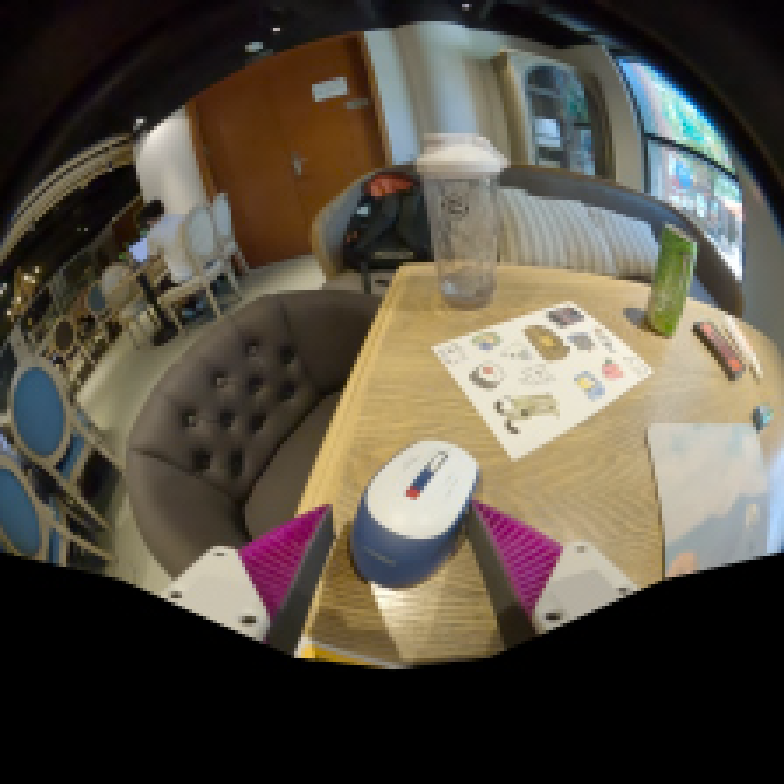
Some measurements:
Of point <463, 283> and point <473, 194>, point <473, 194> is higher.
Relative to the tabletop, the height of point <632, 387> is 0.000 m.
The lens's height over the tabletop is 0.210 m.
